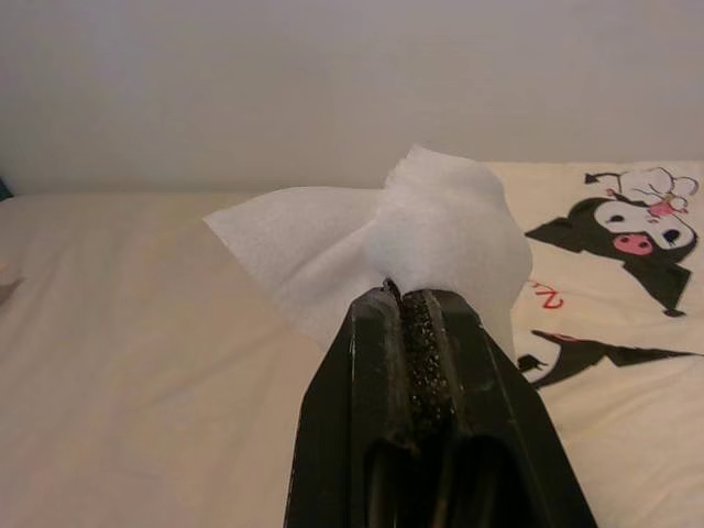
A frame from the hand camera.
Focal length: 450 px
1. How far is it from the crumpled white tissue at (428, 237) over to point (381, 345), in centimetres? Number only.
4.2
2. I need to know if point (24, 265) is closer than 60 centimetres to the camera. True or false?
False
3. From the camera, how far is the crumpled white tissue at (428, 237), in centimetres? Number only.
10.4
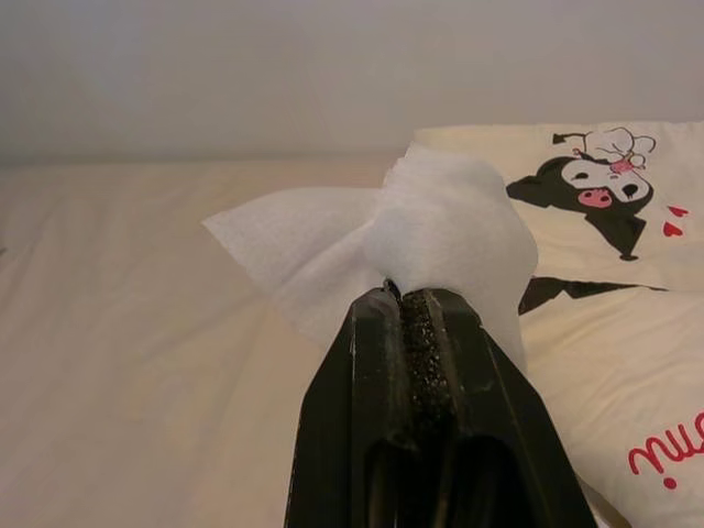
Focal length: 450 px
4. How far is it from point (589, 349) over to the white tissue at (440, 226), in centimetres? Number only.
32.9
5. I need to know if the white tissue at (440, 226) is closer than 8 centimetres to the camera. True or false?
False
6. From the camera, how far is point (358, 204), in centimetres? Number only.
13.2
